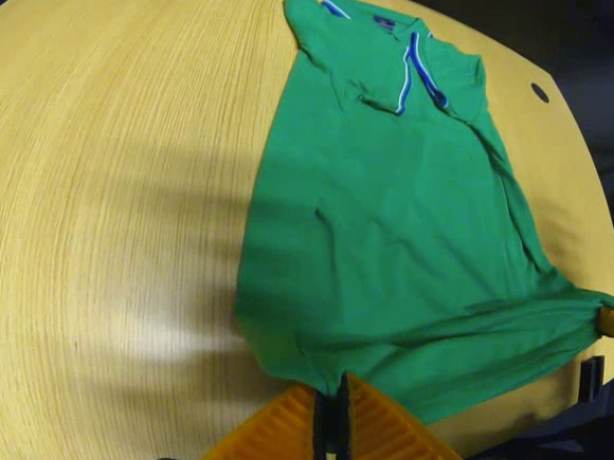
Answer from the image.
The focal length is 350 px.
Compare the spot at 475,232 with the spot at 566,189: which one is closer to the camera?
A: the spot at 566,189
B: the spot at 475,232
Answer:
B
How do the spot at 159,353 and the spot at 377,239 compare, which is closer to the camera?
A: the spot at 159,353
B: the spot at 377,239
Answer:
A
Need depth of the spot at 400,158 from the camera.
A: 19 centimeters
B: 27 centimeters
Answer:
B
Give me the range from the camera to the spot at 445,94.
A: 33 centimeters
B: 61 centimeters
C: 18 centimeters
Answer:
A
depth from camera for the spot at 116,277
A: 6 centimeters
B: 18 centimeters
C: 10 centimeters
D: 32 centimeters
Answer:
B
